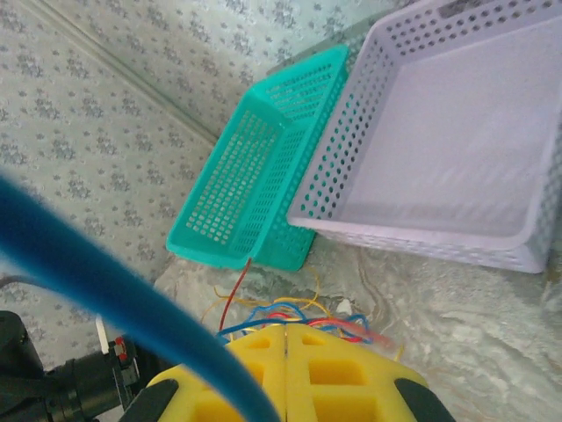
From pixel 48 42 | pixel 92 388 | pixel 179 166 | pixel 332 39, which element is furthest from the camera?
pixel 179 166

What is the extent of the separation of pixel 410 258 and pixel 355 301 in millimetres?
78

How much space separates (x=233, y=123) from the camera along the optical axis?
636 mm

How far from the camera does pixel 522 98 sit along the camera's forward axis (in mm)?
364

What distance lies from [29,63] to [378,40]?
2.232 ft

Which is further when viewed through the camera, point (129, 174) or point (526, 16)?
point (129, 174)

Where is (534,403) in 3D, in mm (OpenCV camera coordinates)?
(181, 138, 245)

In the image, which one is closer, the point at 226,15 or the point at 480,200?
the point at 480,200

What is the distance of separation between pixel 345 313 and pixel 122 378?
0.766 ft

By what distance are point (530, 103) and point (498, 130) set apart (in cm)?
3.9

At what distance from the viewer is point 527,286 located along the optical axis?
282mm

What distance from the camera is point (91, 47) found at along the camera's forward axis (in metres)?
0.75

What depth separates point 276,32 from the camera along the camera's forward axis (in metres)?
0.59

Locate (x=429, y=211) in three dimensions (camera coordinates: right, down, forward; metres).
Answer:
(0.163, 0.000, 0.377)

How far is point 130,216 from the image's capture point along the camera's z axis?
2.636ft

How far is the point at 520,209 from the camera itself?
312 millimetres

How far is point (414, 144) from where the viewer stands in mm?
438

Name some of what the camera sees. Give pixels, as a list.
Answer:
- blue cable (114, 290)
